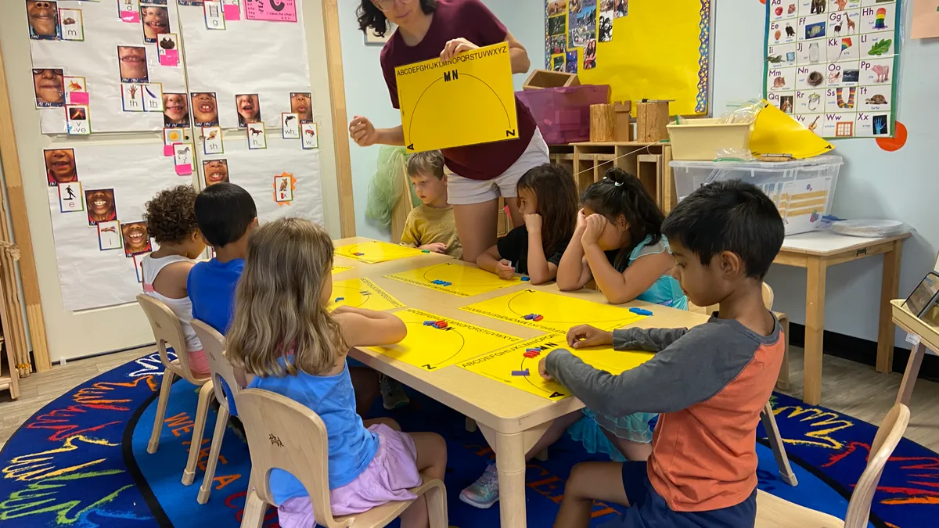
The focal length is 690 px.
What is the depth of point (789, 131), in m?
2.93
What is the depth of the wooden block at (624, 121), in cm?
366.6
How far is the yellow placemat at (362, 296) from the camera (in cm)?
204.7
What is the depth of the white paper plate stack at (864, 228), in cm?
280.7
